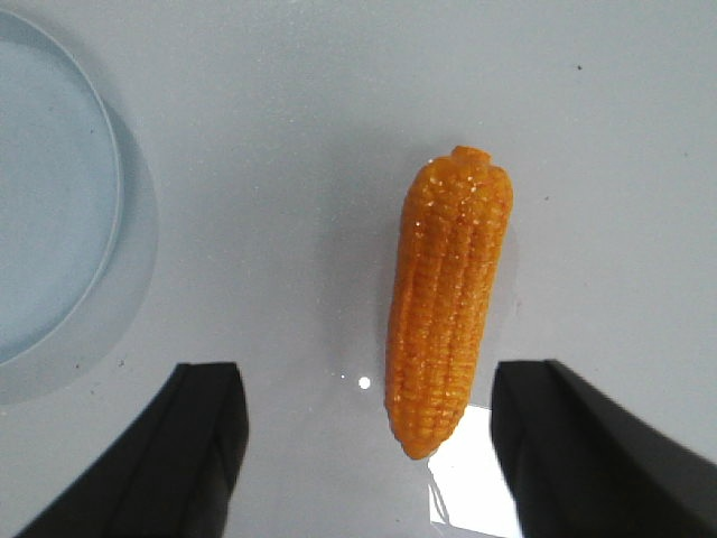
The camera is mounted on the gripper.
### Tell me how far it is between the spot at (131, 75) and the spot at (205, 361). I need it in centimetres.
Around 15.1 centimetres.

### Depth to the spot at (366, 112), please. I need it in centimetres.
27.7 centimetres or so.

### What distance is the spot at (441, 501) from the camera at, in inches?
Roughly 10.6 inches.

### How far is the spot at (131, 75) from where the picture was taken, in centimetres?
Its depth is about 28.6 centimetres.

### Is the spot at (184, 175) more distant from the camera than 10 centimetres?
Yes.

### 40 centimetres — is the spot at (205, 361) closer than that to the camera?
Yes.

